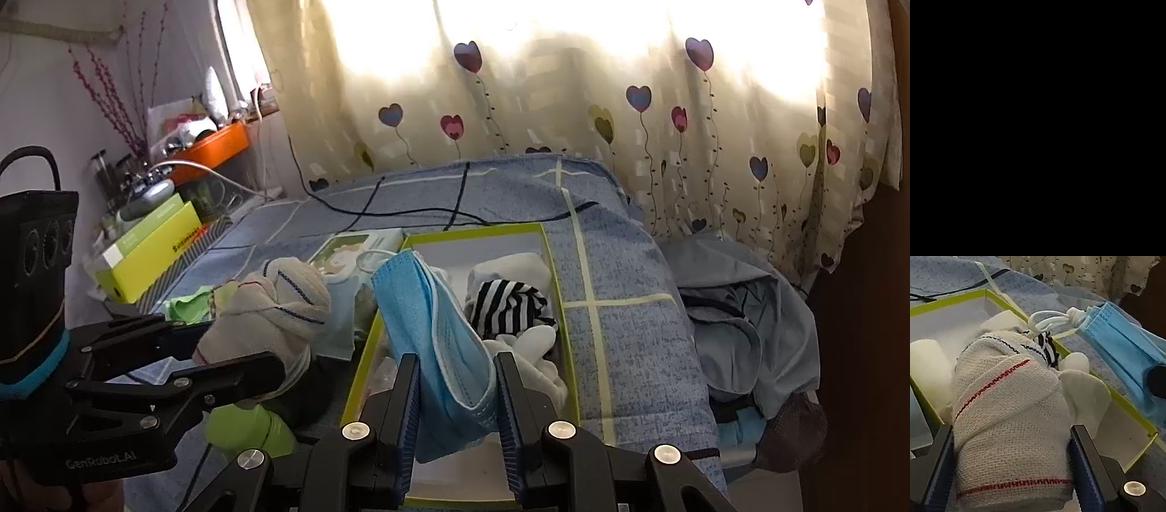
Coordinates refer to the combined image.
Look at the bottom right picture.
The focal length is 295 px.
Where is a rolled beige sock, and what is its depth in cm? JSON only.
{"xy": [1006, 433], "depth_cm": 9.6}
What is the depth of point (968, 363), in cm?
11.7
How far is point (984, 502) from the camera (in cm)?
8.6
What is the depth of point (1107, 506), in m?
0.071
